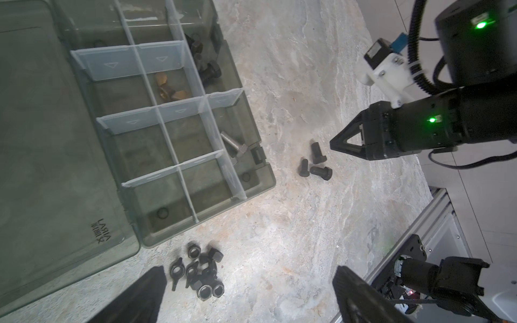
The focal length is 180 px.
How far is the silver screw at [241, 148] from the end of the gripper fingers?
The silver screw at [241, 148] is 22.0 cm away.
